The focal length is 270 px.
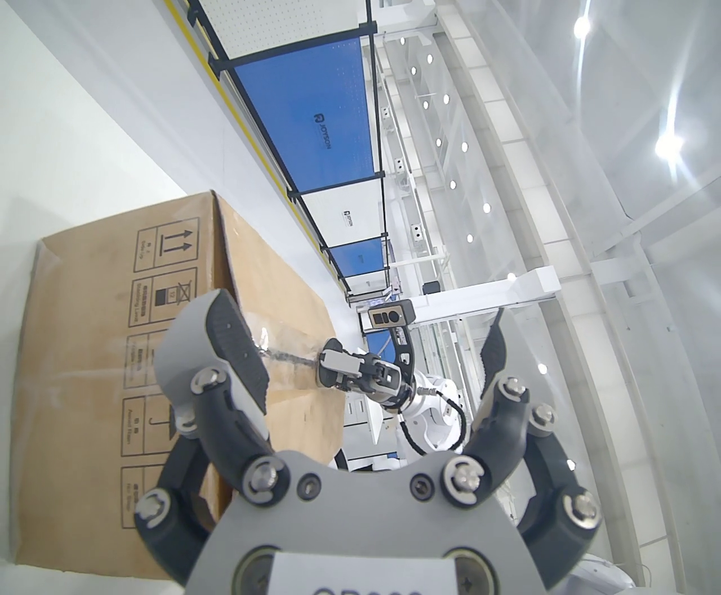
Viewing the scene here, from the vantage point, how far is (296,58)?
6.066ft

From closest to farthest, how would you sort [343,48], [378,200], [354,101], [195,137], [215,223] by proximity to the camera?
[215,223] → [195,137] → [343,48] → [354,101] → [378,200]

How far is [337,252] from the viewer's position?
15.529 ft

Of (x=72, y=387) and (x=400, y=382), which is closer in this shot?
(x=72, y=387)

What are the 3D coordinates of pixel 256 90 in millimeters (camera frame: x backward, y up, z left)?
(-2007, 1607, 865)

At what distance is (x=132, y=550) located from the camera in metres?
0.13

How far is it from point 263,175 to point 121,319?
2708mm

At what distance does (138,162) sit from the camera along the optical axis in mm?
317

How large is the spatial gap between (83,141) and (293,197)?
315.4 cm

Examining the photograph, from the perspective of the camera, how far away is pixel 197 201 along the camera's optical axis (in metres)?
0.19

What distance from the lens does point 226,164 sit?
1805mm

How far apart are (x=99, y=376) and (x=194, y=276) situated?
0.09m

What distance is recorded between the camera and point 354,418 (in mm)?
3120

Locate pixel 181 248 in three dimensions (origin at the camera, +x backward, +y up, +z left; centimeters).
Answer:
(-17.9, 3.4, 12.7)

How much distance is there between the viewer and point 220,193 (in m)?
1.66

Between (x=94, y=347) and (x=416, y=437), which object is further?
(x=416, y=437)

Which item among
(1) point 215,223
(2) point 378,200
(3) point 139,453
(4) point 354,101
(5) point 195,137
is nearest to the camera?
(3) point 139,453

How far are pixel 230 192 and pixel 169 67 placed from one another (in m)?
0.70

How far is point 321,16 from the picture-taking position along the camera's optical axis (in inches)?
64.18

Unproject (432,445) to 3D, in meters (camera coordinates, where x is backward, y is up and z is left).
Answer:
(-0.399, -0.223, -0.098)

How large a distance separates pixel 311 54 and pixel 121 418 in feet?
8.18

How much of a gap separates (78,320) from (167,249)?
0.09 m
